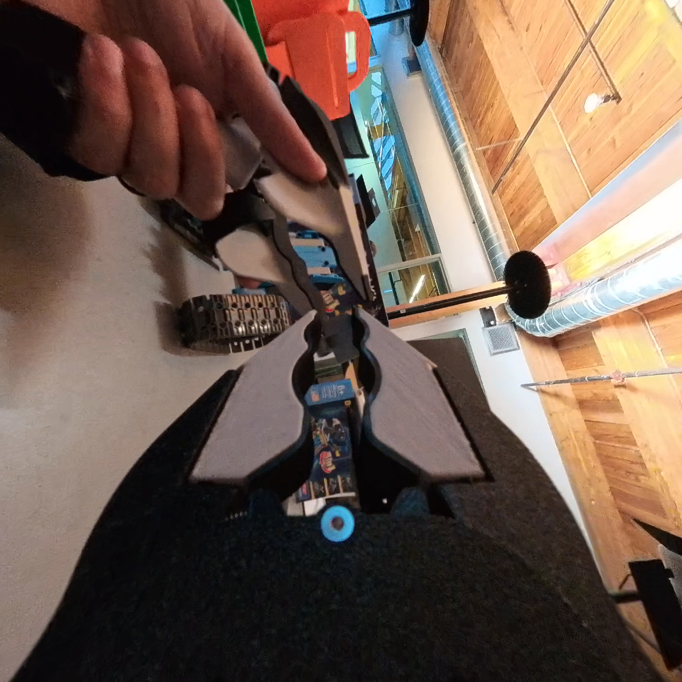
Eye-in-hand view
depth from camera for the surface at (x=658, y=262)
163.7 centimeters
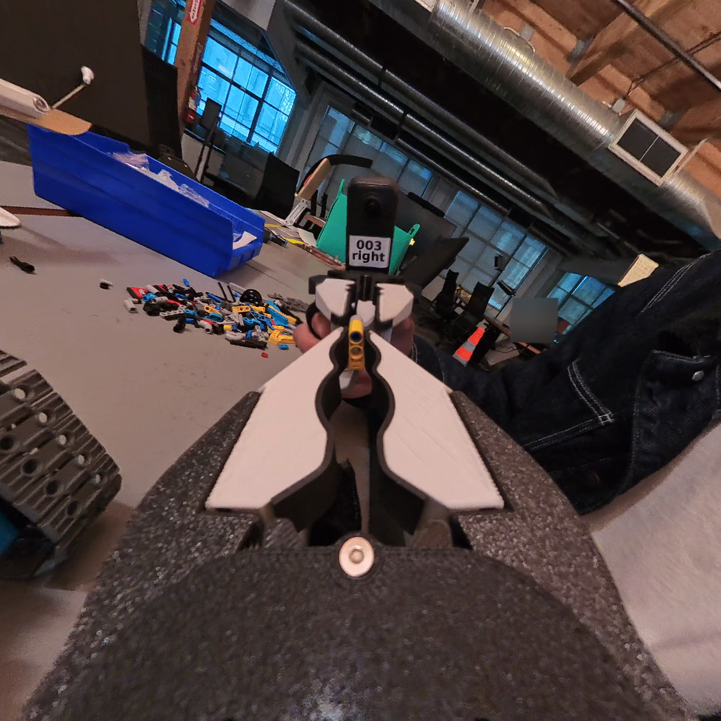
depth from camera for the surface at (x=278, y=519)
6.1 centimeters
